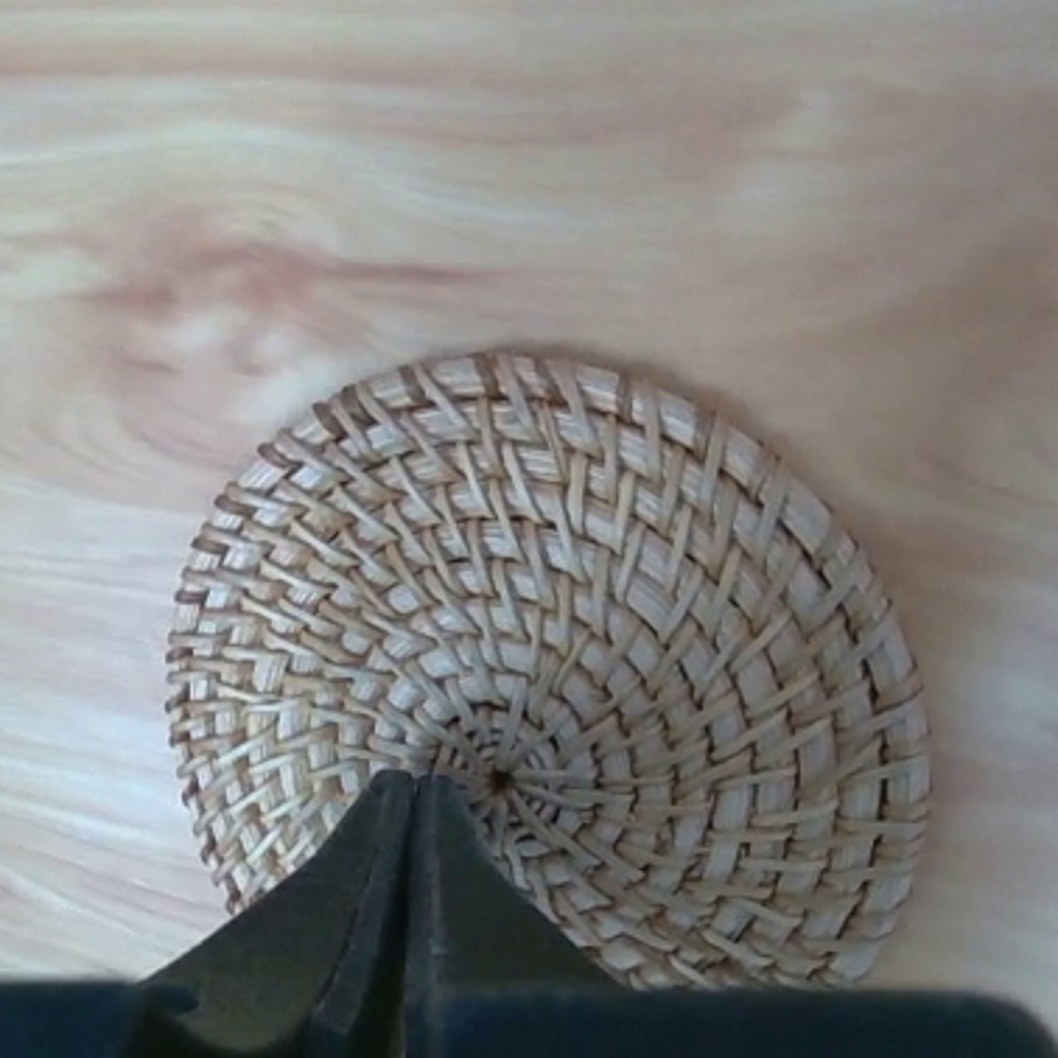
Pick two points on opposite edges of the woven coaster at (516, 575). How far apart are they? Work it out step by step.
True size ≈ 10.3 cm
Edge pixels: (177, 593), (925, 734)
Apparent size = √((925 - 177)² + (734 - 593)²) = 761 px
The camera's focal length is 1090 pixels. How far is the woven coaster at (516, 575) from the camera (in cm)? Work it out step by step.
Depth = focal length × true size / apparent size = 1090 × 10.3 / 761 = 14.8 cm
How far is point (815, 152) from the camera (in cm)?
12.1
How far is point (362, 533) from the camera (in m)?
0.147
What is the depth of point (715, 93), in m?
0.123
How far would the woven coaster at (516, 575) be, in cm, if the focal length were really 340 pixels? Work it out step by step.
Depth = focal length × true size / apparent size = 340 × 10.3 / 761 = 4.6 cm
